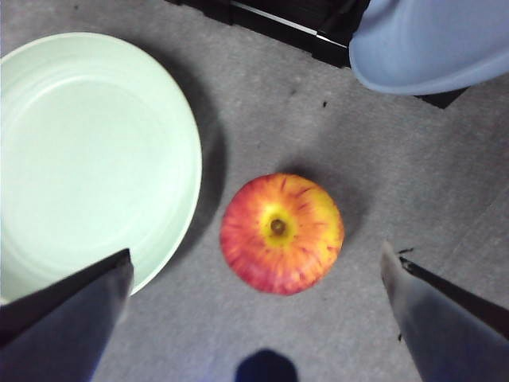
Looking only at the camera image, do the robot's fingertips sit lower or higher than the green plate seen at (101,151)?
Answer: lower
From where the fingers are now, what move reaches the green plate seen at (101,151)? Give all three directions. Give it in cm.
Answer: 12.1 to the left, 0.0 up, 15.2 forward
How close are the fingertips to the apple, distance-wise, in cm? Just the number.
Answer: 6.2
